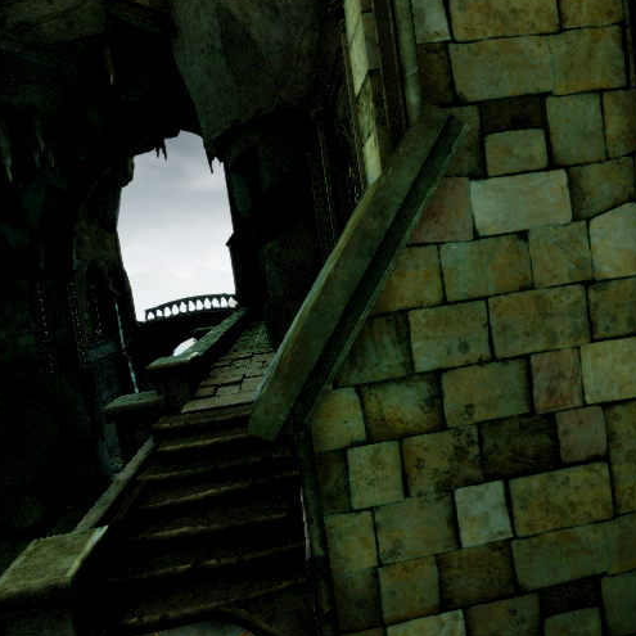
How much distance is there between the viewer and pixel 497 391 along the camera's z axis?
2.75 metres

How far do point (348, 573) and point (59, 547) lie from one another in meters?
4.07

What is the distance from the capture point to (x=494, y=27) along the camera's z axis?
2.49 metres

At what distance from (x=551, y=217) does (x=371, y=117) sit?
53.8 inches

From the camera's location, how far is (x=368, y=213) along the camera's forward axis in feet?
8.12

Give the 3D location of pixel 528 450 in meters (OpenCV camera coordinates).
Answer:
(1.42, 0.88, 2.81)

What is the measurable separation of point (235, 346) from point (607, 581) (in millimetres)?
13579

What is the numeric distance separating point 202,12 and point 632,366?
12.9 meters

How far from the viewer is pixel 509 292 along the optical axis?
8.80 feet

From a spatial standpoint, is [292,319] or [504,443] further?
[292,319]

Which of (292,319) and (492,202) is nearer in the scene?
(492,202)

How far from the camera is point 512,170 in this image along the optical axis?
8.52 feet

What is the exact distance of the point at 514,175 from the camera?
8.54ft

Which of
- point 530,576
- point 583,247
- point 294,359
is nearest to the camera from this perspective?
point 294,359

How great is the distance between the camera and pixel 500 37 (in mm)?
2500

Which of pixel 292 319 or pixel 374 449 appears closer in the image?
pixel 374 449

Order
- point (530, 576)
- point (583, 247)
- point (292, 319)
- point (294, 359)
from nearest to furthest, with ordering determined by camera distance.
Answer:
1. point (294, 359)
2. point (583, 247)
3. point (530, 576)
4. point (292, 319)

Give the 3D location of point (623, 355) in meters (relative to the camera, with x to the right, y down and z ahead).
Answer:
(2.09, 0.25, 2.80)

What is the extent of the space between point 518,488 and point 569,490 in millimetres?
371

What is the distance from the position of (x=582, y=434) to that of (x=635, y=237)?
1387mm

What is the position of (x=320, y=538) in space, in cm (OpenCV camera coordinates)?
(2, 139, 272)

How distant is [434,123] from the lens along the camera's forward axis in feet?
7.99

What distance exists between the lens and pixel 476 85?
99.3 inches
